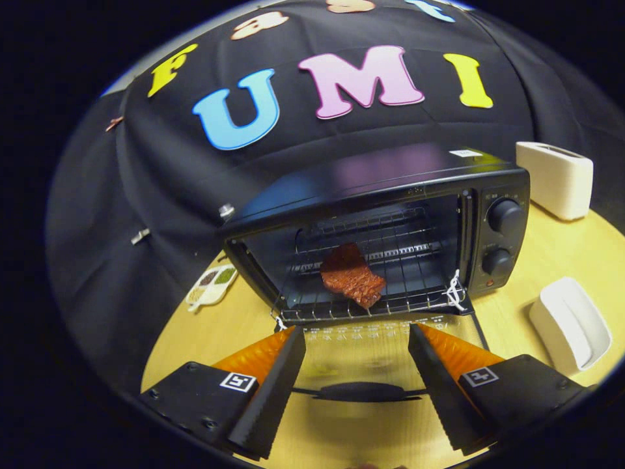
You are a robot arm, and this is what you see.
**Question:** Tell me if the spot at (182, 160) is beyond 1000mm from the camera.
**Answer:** no

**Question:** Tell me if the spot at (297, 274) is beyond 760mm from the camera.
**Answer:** no

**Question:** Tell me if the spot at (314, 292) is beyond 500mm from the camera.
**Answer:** no

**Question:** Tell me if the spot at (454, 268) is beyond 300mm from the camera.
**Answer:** no

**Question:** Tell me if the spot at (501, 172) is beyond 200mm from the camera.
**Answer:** no

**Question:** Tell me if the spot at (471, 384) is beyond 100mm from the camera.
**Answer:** no

